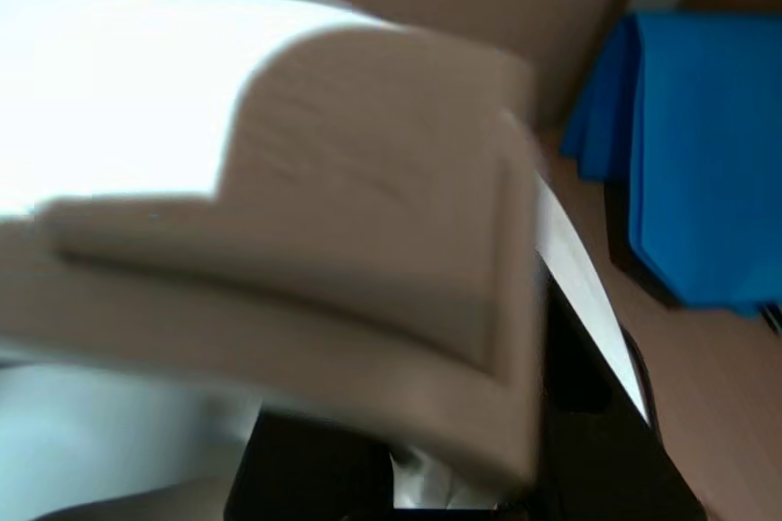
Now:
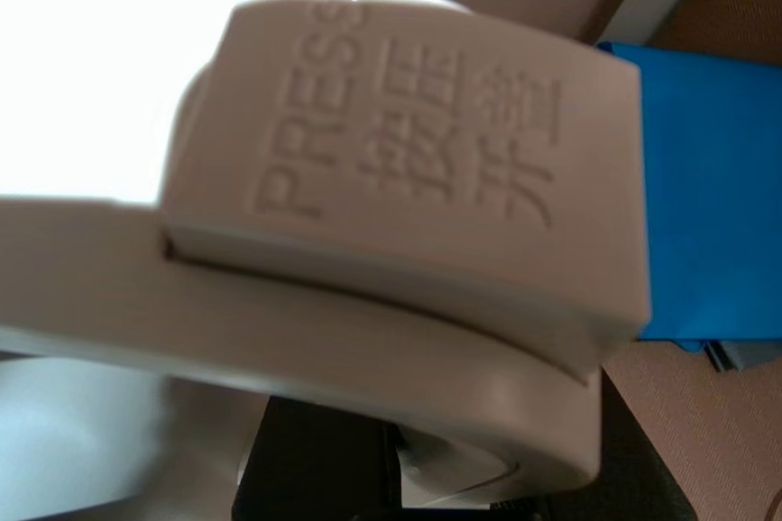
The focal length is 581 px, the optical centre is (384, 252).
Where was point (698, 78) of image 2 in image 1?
[729, 40]
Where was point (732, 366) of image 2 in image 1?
out of view
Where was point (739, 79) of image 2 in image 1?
[774, 36]
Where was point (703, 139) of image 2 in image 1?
[740, 100]
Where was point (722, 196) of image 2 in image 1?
[765, 156]
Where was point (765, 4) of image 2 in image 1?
out of view
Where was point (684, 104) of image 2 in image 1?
[716, 67]
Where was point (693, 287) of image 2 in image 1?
[741, 251]
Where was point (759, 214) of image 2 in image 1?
out of view
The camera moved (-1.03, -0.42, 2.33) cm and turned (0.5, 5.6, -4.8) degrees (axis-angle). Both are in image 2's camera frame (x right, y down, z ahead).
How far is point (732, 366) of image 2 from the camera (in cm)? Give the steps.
Same point in image 1: out of view, so can't triangulate
Depth by eye ≈ 53.3 cm
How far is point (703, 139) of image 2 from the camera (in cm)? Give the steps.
Same point in image 1: (740, 100)
Lens distortion: small
With the camera's turn undone = (740, 100) rotated by (-0.5, -5.6, 4.8) degrees = (676, 140)
Parallax in x = 676 - 703 = -27 px
Pixels from centre = 676 - 384 = 292 px
Depth = (focal length × move right - pixels from centre × move ahead) / parallax = (581 × (-1.03) - 292 × 2.33) / (-27) = (-598.43 - 680.36) / (-27) = -1278.79 / (-27) = 47.4 cm
